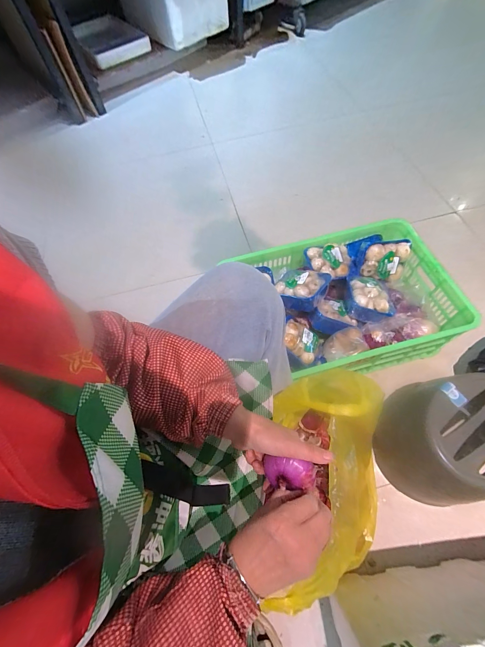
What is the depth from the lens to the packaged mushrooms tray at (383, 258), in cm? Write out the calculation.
Edges: (356, 258), (409, 258)
Actual span across the line of sight ≈ 15.1 cm
Apparent span = 409 - 356 = 53 px
Focal length ≈ 260 px
Depth = focal length * actual span / apparent span = 260 * 15.1 / 53 = 74.1 cm
